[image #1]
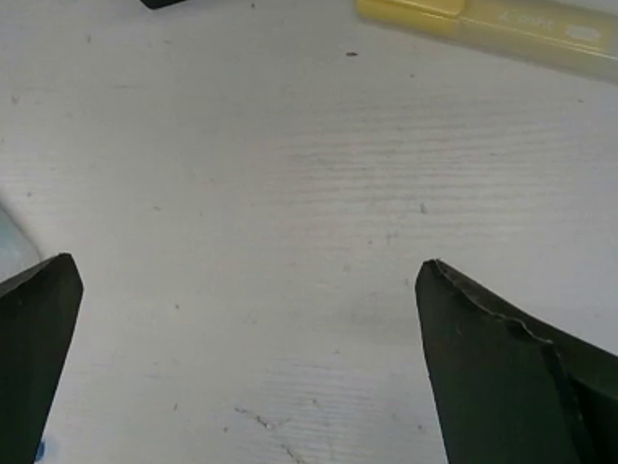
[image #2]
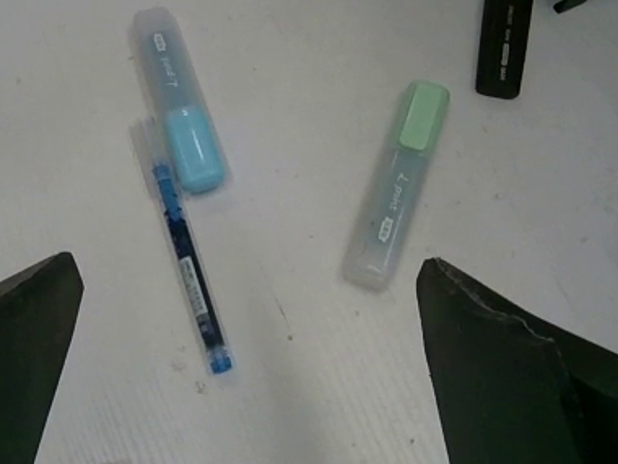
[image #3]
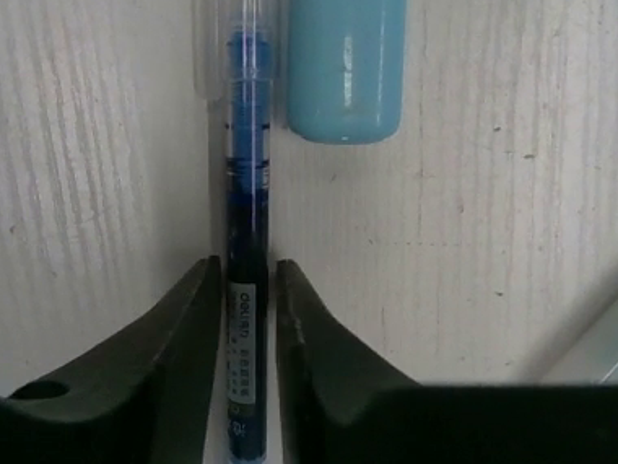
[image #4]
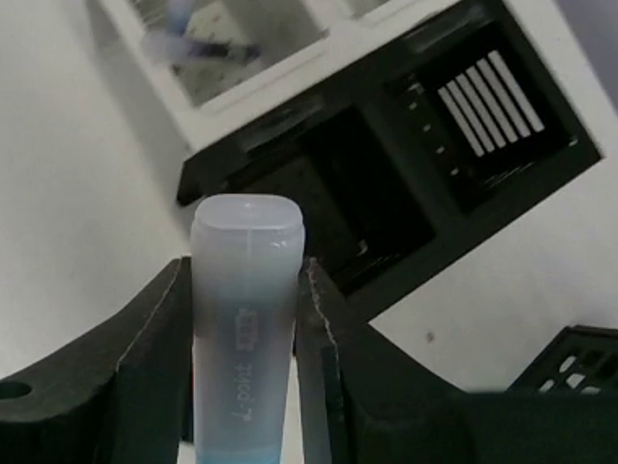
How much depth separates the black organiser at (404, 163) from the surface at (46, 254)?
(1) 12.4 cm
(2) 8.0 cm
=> (2)
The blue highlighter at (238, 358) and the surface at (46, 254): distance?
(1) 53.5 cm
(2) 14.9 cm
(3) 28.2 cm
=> (3)
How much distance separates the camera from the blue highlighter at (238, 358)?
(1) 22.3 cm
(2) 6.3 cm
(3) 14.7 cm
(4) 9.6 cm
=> (3)
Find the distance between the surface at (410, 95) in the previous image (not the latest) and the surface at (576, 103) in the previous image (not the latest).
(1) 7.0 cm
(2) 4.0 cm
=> (2)
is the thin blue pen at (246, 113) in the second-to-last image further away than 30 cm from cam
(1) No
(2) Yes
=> (1)
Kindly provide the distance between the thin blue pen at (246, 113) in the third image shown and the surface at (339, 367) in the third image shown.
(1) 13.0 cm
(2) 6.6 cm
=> (2)
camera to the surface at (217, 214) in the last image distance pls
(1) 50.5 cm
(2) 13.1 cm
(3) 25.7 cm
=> (2)
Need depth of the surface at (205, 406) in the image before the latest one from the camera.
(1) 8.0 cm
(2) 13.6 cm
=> (2)
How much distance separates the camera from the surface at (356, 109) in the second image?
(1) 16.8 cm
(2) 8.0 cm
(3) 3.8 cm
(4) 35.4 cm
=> (4)
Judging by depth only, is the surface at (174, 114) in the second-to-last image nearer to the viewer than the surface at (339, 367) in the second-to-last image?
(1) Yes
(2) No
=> (2)
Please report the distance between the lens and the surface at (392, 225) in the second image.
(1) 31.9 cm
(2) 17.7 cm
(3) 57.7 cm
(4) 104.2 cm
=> (1)
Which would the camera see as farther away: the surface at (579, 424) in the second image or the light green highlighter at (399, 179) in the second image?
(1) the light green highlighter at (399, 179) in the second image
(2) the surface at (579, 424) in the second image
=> (1)
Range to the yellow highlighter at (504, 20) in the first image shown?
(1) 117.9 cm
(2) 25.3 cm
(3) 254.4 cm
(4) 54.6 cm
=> (2)
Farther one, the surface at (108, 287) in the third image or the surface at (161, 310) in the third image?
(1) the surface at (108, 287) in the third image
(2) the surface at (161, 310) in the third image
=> (1)
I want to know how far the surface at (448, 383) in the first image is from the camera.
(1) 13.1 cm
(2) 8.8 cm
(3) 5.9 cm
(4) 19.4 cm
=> (1)
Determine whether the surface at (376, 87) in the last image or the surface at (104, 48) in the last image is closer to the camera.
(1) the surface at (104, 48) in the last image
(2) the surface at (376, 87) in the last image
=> (2)
